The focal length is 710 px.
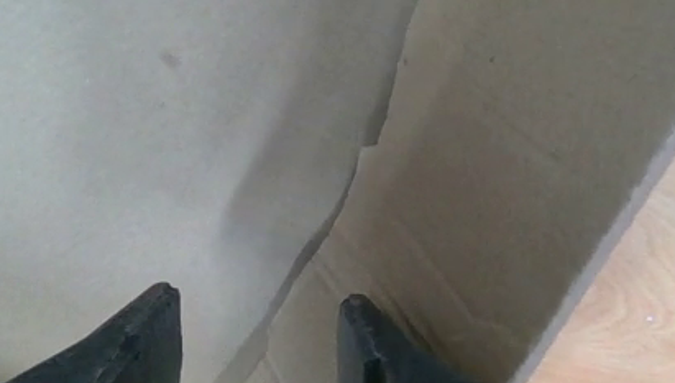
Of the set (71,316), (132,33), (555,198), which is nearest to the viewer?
(555,198)

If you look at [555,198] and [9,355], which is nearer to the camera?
[555,198]

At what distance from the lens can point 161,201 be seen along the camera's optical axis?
16.9 cm

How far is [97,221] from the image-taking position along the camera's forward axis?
17.1 centimetres

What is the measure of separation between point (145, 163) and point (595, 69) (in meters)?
0.102

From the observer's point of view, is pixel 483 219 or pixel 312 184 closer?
pixel 483 219

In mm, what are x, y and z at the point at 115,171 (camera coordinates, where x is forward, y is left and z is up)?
(166, 53, 5)

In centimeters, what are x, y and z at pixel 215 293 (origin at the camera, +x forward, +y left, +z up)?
(18.1, 3.2, -2.7)

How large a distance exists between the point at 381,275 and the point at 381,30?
52 millimetres

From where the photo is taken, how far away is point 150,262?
17.7cm

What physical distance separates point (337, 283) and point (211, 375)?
59 millimetres

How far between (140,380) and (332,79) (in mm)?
80

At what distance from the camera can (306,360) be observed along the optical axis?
6.47 inches

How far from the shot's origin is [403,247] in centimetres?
14.0

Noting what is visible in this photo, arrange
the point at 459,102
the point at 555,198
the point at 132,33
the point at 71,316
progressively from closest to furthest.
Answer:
the point at 555,198, the point at 459,102, the point at 132,33, the point at 71,316

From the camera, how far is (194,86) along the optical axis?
6.16 inches

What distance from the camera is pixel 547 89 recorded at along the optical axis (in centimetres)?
11.3

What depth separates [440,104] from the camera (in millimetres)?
134

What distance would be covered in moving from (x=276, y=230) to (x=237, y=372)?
0.154ft

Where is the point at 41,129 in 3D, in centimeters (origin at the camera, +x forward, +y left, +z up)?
(16.1, 6.9, 1.5)

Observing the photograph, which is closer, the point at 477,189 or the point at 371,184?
the point at 477,189

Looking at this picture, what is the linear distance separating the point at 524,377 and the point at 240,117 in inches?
3.29

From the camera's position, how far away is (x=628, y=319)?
0.609ft
